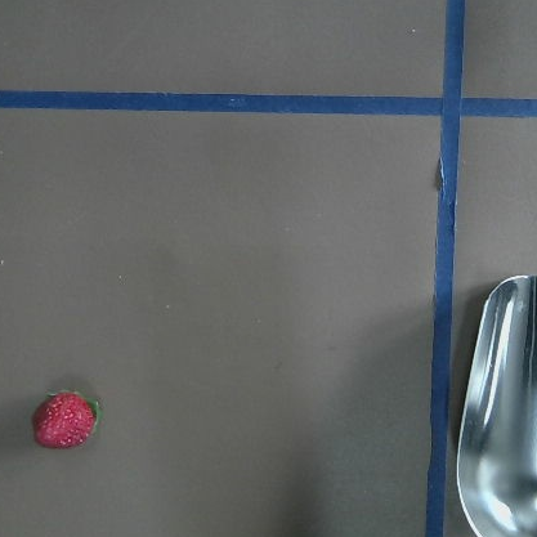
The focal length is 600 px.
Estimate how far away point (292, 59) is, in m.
0.34
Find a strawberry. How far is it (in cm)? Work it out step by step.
Location: (65, 417)
Edges: (66, 392), (66, 447)
Span in the image = 447 - 392 = 55 px
Actual span ≈ 3.0 cm
Depth = focal length * actual span / span in the image = 600 * 3.0 / 55 = 32.7 cm
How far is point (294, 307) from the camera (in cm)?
34.1
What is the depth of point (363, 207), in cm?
33.6
